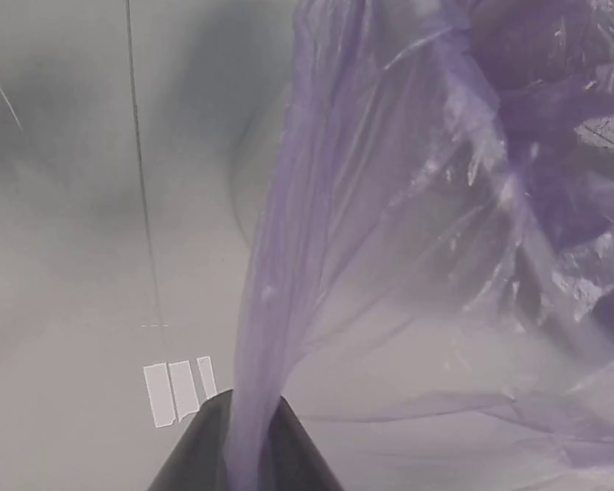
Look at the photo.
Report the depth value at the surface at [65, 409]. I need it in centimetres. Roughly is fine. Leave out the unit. 22
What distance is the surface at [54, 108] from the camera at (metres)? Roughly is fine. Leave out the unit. 0.23
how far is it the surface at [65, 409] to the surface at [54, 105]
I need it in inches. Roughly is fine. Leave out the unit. 9
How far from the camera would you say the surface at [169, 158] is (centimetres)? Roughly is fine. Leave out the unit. 27
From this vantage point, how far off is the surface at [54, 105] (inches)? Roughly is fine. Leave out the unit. 9
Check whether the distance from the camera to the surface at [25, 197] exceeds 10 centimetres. Yes
